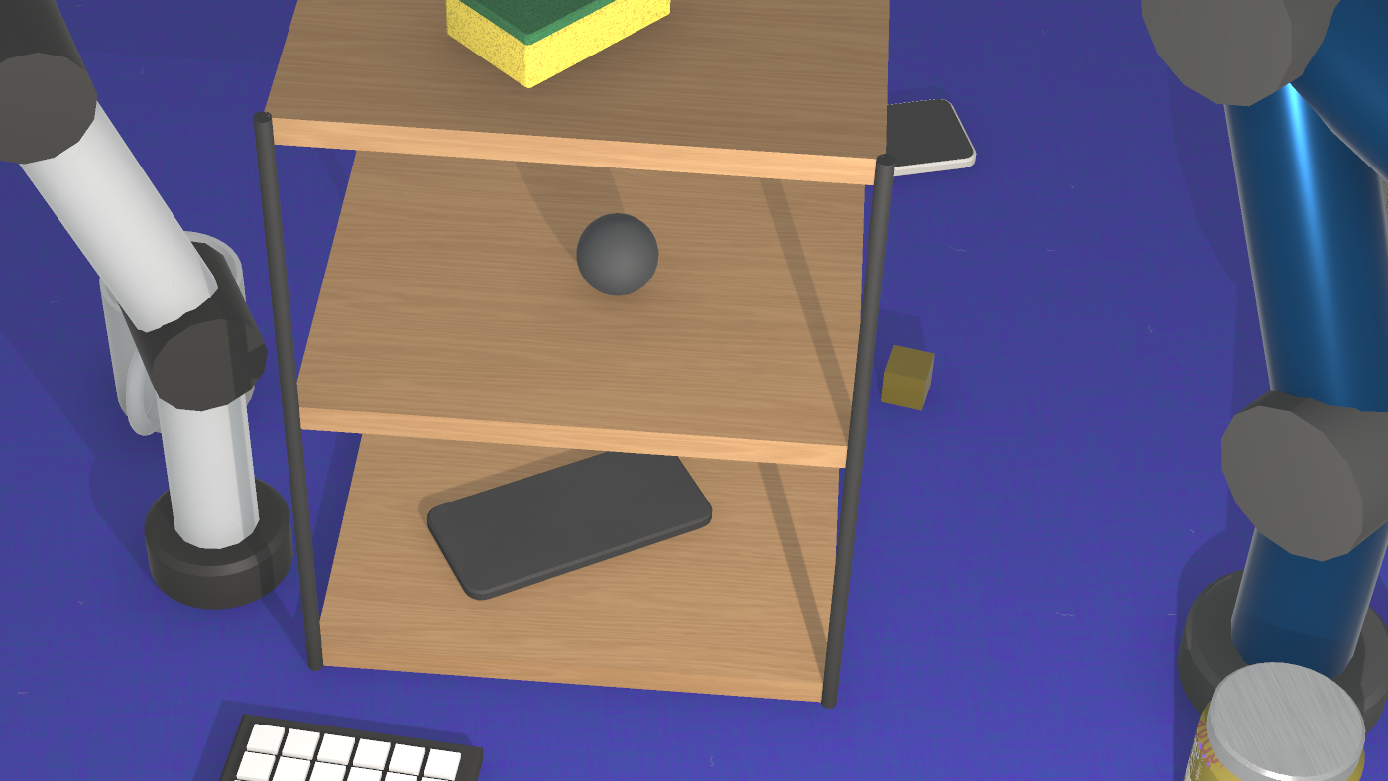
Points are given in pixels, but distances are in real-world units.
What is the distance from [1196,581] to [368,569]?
0.47m

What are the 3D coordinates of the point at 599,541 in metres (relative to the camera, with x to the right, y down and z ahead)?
(-0.053, 0.085, 1.500)

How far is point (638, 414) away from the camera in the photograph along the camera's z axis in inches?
52.25

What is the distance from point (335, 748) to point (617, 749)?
0.15 metres

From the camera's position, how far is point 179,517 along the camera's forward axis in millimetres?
1463

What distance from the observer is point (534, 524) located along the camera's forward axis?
1.51 m

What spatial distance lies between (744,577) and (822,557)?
0.05m

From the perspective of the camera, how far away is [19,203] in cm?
173.4

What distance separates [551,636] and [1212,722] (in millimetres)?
363

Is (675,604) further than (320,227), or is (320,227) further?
(320,227)

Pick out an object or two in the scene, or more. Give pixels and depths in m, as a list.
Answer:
- block [907,378]: 1.606 m

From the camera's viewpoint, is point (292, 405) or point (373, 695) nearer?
point (292, 405)

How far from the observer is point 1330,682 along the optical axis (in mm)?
1345

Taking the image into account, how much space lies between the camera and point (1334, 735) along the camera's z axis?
1.32m

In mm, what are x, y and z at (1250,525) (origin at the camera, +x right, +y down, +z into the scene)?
(326, 79, 1559)

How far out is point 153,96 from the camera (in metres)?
1.82

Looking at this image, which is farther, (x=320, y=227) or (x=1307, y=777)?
(x=320, y=227)

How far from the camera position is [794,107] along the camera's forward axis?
1.22 m
